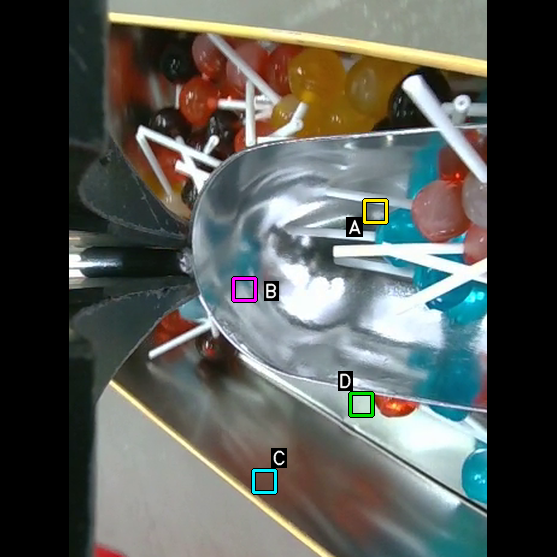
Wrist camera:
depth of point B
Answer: 12.6 cm or so.
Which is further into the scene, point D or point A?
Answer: Point D, it's more distant.
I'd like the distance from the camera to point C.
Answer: About 14.1 cm from the camera.
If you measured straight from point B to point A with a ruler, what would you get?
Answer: It comes to 3.9 cm.
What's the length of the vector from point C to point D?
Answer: Estimated: 4.3 cm.
